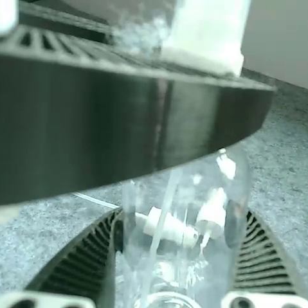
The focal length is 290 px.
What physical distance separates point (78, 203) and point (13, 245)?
0.181 ft

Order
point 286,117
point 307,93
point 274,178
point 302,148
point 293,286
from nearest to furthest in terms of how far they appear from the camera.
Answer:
1. point 293,286
2. point 274,178
3. point 302,148
4. point 286,117
5. point 307,93

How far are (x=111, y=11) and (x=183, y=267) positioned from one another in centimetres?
58.2

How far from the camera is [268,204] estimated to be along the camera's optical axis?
0.833ft

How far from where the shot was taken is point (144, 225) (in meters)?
0.10

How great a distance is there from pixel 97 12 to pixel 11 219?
50.5 cm

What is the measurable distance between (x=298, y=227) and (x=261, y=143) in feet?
0.36

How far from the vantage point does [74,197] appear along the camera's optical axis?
0.835 feet

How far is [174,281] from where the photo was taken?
108 millimetres

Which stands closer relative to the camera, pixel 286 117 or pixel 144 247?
pixel 144 247

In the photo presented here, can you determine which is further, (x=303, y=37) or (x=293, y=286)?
(x=303, y=37)

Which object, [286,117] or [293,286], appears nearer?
[293,286]

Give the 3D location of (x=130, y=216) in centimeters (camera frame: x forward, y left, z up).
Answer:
(10.5, 0.9, -2.3)

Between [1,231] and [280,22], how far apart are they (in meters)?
0.41

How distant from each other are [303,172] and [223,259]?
225 millimetres

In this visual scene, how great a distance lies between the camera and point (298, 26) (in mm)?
382

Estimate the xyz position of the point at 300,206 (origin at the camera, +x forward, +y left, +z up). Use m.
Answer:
(0.253, -0.131, -0.047)

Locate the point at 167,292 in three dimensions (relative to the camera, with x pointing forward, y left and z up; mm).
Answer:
(110, -5, -53)

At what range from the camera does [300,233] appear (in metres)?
0.23

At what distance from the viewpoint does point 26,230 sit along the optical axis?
0.752 ft

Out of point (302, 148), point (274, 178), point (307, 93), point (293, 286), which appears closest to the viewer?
point (293, 286)

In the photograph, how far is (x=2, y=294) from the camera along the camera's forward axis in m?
0.19

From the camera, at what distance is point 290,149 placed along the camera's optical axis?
0.31m
